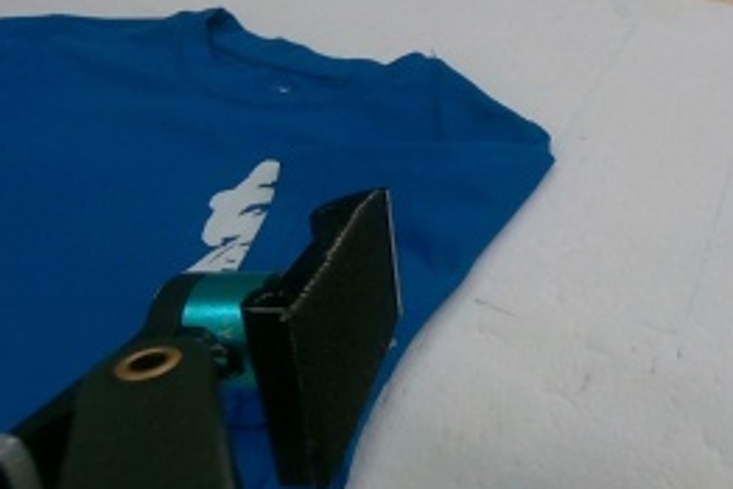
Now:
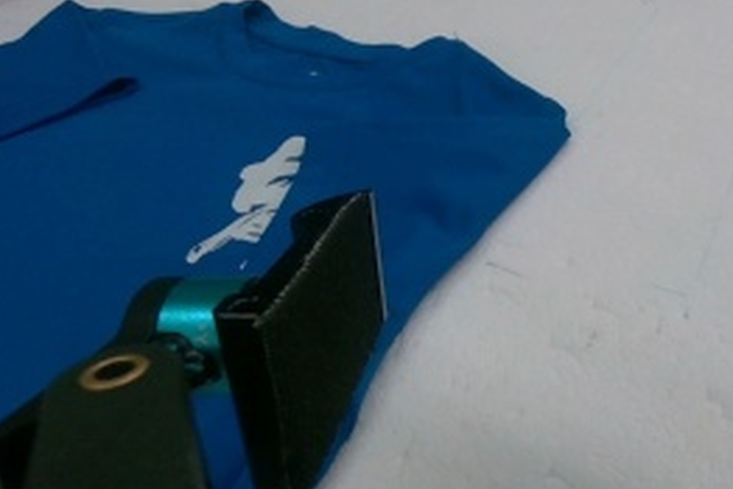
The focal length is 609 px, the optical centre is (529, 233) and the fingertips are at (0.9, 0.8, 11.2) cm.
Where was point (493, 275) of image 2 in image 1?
[482, 313]
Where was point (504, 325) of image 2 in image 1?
[496, 369]
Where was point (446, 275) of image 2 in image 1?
[434, 314]
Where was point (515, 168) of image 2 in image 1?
[500, 198]
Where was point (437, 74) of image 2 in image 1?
[415, 93]
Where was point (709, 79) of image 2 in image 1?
[691, 100]
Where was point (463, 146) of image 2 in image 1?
[445, 174]
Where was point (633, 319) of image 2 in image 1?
[627, 360]
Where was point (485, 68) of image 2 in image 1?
[464, 88]
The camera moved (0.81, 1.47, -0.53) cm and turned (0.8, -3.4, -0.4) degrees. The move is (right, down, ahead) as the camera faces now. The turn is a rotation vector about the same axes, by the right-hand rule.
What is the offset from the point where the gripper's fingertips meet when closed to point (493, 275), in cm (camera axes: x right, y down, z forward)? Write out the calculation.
Same point in image 1: (482, 313)
Lens distortion: small
With the camera's turn undone = (482, 313) rotated by (-0.8, 3.4, 0.4) degrees = (518, 321)
Disparity in y = 321 - 275 = 46 px
Pixels from centre = 321 - 233 = 88 px
Depth = (focal length · move down - pixels from centre · move ahead) / disparity = (609 · 1.47 - 88 · (-0.53)) / 46 = (895.23 - (-46.64)) / 46 = 941.87 / 46 = 20.5 cm
Right of the camera = (x - centre x) · depth / focal length = (493 - 529) · 20.5 / 609 = -1.2 cm
Down from the camera = (y - centre y) · depth / focal length = (275 - 233) · 20.5 / 609 = 1.4 cm
Offset = (right, down, depth) - fingertips = (-1.2, 1.4, 20.5) - (0.9, 0.8, 11.2) = (-2.1, 0.6, 9.3) cm
Between the fingers? no
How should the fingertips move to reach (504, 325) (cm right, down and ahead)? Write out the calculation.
Same point in image 1: (496, 369)
Lens distortion: small
With the camera's turn undone = (496, 369) rotated by (-0.8, 3.4, 0.4) degrees = (531, 378)
Disparity in y = 378 - 325 = 53 px
Pixels from centre = 378 - 233 = 145 px
Depth = (focal length · move down - pixels from centre · move ahead) / disparity = (609 · 1.47 - 145 · (-0.53)) / 53 = (895.23 - (-76.85)) / 53 = 972.08 / 53 = 18.3 cm
Right of the camera = (x - centre x) · depth / focal length = (504 - 529) · 18.3 / 609 = -0.8 cm
Down from the camera = (y - centre y) · depth / focal length = (325 - 233) · 18.3 / 609 = 2.8 cm
Offset = (right, down, depth) - fingertips = (-0.8, 2.8, 18.3) - (0.9, 0.8, 11.2) = (-1.7, 2.0, 7.1) cm
Between the fingers? no
